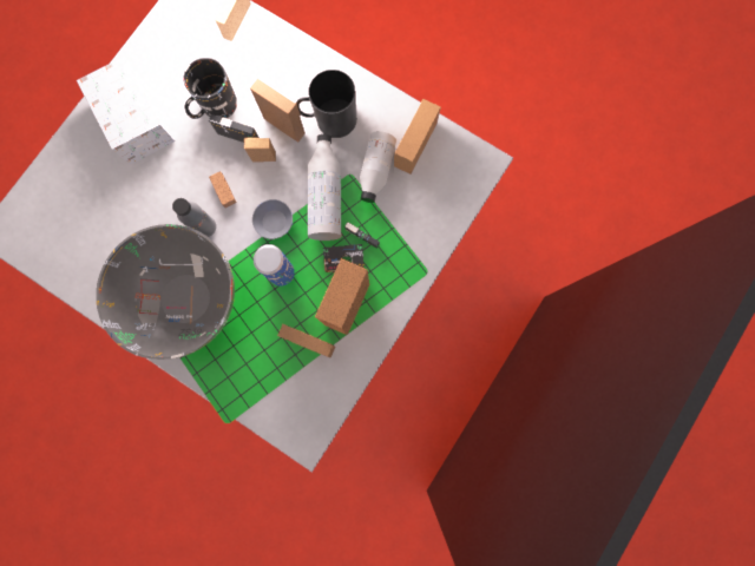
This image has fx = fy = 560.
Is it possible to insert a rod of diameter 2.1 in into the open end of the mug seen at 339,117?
yes
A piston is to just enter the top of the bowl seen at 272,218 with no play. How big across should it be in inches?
3.1 in
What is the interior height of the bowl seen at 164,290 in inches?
4.3 in
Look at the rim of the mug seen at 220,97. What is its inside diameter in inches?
3.1 in
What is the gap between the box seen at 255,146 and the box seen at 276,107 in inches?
1.7 in
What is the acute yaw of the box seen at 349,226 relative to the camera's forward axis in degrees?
55°
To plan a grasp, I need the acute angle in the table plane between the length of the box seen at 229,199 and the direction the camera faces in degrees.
24°
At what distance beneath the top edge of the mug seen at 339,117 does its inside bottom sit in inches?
4.3 in
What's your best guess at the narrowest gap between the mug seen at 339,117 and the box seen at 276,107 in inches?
0.4 in
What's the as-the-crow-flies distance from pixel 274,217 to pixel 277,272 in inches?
7.0 in
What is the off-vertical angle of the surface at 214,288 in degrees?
53°
